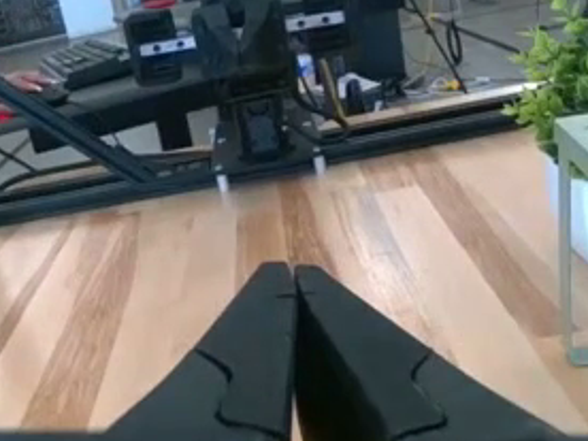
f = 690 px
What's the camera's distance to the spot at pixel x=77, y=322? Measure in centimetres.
52.5
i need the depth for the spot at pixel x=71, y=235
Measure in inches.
27.4
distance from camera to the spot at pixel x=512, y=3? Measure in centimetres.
455.8
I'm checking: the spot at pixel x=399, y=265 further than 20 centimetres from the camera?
Yes
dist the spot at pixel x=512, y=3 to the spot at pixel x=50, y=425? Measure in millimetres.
4688
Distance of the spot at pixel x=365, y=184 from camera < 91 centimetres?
Yes
